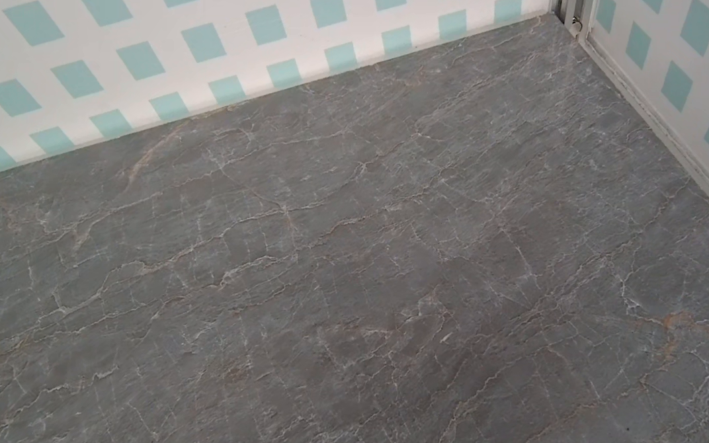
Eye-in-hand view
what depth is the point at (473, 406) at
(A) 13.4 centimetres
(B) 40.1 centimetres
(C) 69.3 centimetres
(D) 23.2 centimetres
D

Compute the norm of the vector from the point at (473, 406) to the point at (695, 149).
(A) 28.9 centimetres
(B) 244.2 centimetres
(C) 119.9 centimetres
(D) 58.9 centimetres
A

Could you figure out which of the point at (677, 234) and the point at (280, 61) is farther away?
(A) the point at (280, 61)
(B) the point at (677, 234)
A

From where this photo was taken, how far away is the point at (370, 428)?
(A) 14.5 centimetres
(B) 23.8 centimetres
B

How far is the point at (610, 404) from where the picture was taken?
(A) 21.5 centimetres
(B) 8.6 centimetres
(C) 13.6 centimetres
A

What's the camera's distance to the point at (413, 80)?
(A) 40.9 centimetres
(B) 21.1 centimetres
A

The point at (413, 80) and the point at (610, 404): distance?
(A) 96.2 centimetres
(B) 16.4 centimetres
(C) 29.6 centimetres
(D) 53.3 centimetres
C

